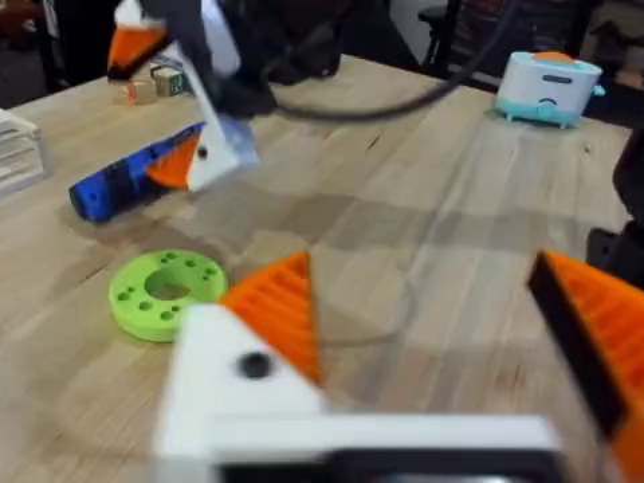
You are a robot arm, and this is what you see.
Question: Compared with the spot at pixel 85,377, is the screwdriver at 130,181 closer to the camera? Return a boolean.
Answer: false

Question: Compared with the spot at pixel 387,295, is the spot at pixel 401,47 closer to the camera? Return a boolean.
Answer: false

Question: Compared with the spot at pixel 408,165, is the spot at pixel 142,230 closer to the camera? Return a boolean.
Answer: true

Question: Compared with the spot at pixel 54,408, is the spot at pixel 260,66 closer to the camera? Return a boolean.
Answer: false

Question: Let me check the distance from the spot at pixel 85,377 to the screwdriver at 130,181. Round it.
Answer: 20 cm

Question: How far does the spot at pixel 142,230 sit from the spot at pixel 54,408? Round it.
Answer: 19 cm

